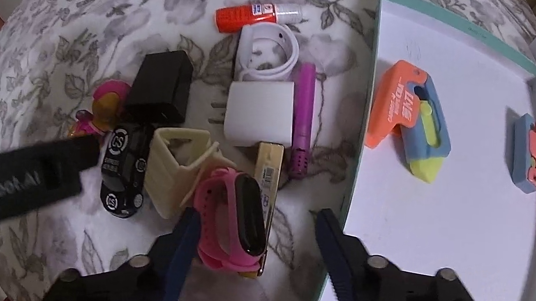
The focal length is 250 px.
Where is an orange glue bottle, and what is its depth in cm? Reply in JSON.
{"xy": [229, 19], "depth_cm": 19.4}
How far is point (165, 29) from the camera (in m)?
0.23
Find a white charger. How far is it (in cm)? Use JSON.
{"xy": [259, 108], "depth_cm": 15.3}
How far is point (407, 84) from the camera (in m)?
0.15
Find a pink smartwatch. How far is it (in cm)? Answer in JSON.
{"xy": [236, 248], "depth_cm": 11.0}
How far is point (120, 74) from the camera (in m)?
0.21
